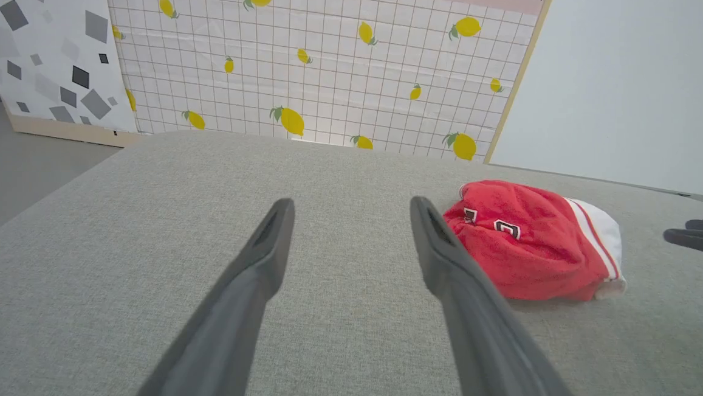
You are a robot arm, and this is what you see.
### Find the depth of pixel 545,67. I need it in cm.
102.4 centimetres

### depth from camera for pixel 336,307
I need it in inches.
9.3 inches

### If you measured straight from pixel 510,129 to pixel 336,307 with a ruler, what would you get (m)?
1.168 metres

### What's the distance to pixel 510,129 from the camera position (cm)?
115.4 centimetres

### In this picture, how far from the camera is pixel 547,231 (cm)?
26.0 centimetres

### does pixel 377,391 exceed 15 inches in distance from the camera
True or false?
false

